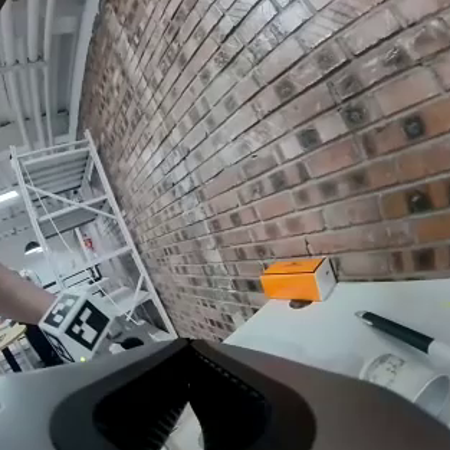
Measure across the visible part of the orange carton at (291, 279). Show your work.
True size ≈ 18.0 cm
Endpoints: (260, 279), (334, 279)
Size in the image = 334 - 260 = 74 px
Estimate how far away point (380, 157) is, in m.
0.321
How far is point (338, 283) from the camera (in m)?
0.470
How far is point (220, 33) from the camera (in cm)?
45.6
